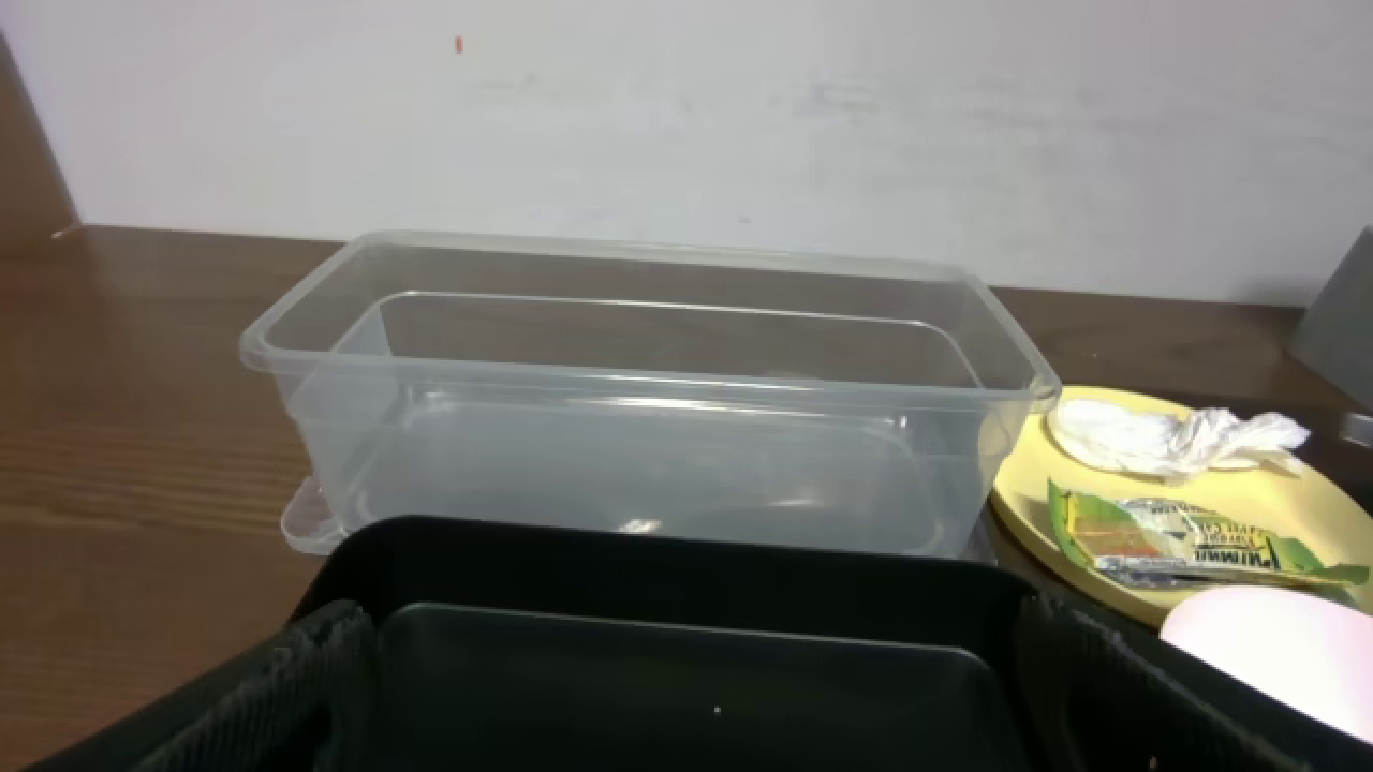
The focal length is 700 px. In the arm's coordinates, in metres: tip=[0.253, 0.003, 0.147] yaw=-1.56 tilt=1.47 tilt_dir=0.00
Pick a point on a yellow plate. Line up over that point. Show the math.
Yellow plate: at (1279, 502)
Where the gripper would land: below the image
Gap right in the image ≈ 0.327 m
Gap up in the image ≈ 0.216 m
Image right, in the arm's axes = (cos(yaw), sin(yaw)) = (cos(-1.56), sin(-1.56)) = (0.011, -1.000)
Image up, in the arm's axes = (-sin(yaw), cos(yaw)) = (1.000, 0.011)
Move = gap right × image right + gap up × image up = 0.327 × (0.011, -1.000) + 0.216 × (1.000, 0.011) = (0.220, -0.325) m
New position = tip + move = (0.253, 0.003) + (0.220, -0.325) = (0.473, -0.322) m
Distance to move = √(0.220² + (-0.325)²) = 0.392 m
Lined up before the move (within 0.02 m)? 0.392 ≥ 0.02, so no
